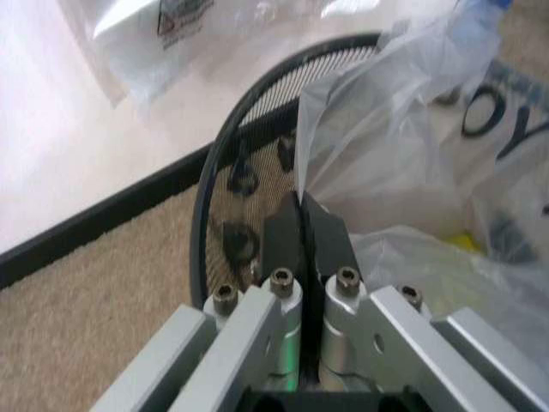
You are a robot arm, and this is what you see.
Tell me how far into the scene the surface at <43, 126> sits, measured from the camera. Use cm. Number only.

33.5

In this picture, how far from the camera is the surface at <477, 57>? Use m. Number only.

0.180

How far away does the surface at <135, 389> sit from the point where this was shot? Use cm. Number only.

5.9

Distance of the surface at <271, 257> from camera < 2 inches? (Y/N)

N

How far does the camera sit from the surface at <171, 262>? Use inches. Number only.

17.4

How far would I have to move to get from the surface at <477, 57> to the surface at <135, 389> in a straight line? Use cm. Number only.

22.6

